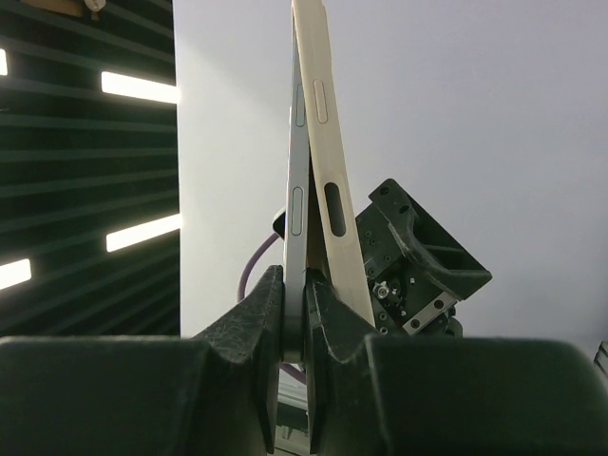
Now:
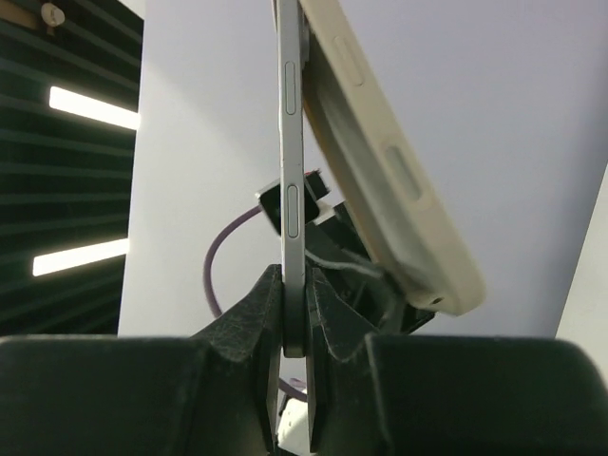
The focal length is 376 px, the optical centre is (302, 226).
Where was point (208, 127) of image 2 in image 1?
[245, 99]
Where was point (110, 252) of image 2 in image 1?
[167, 227]
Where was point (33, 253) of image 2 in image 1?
[105, 231]
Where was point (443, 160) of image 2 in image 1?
[499, 110]
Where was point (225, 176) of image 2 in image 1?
[266, 147]
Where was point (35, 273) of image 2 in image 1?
[109, 249]
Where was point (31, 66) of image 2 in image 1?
[83, 53]
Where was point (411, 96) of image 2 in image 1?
[460, 41]
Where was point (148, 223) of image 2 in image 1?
[197, 200]
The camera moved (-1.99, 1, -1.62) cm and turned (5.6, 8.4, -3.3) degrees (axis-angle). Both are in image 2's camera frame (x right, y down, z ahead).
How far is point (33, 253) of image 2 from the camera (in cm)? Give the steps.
Same point in image 1: (105, 231)
Lens distortion: small
Without the rotation = (105, 231) rotated by (-5.6, -8.4, 3.3) degrees = (26, 256)
Disparity in x = 26 - 33 = -7 px, too small to triangulate
Estimated depth ~ 195.1 cm
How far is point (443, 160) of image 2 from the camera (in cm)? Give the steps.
Same point in image 1: (499, 110)
Lens distortion: small
Without the rotation = (499, 110) rotated by (-5.6, -8.4, 3.3) degrees = (434, 164)
Disparity in x = 434 - 443 = -9 px, too small to triangulate
Estimated depth ~ 72.1 cm
